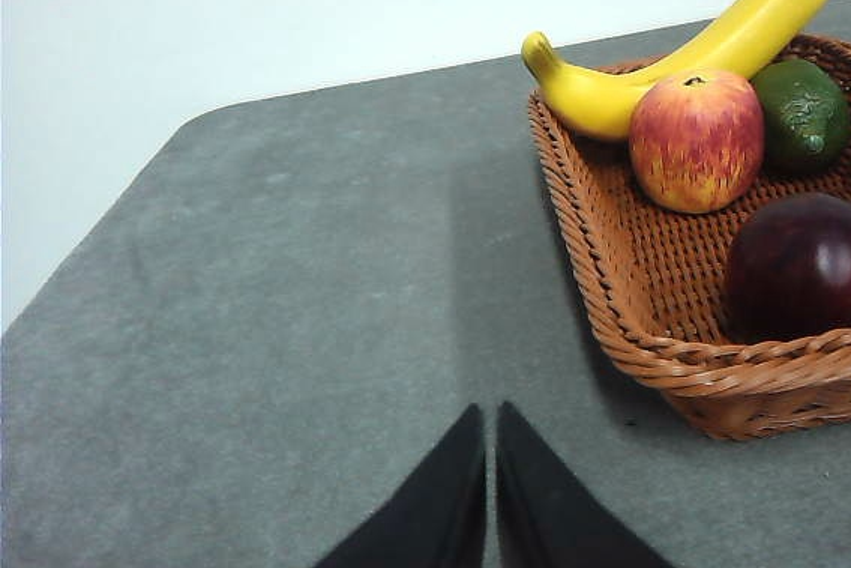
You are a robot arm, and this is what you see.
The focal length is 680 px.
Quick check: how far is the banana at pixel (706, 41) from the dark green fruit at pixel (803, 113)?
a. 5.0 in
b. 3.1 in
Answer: b.
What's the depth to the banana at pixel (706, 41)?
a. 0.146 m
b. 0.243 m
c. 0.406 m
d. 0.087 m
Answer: c.
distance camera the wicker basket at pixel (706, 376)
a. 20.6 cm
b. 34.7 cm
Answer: a.
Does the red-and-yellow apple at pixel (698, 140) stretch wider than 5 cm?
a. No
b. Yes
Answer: b.
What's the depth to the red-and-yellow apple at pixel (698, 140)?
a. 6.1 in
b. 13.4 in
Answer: b.
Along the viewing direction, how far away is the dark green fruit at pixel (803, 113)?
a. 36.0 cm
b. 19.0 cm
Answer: a.
